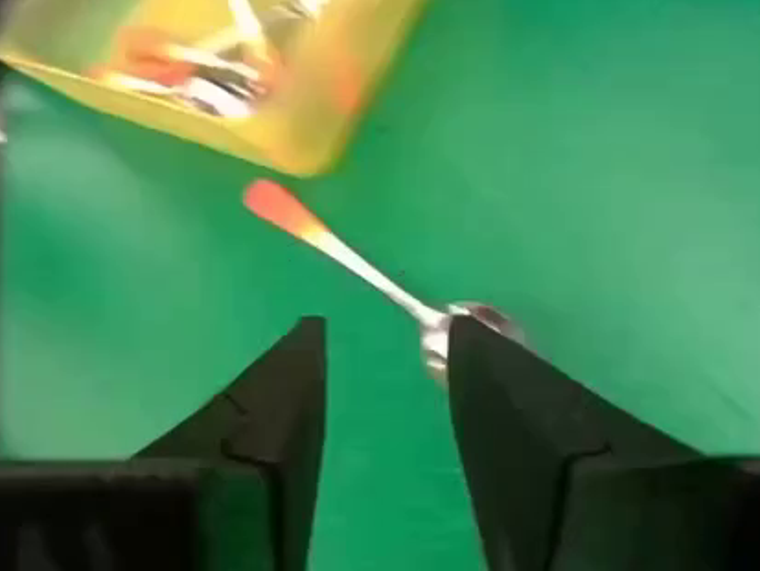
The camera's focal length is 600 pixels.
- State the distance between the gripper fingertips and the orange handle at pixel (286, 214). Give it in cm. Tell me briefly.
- Close to 19.7 cm.
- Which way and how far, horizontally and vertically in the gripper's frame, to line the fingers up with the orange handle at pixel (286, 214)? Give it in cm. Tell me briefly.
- Move the gripper 3.0 cm left and 3.7 cm down.
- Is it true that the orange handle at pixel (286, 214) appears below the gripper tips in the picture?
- No.
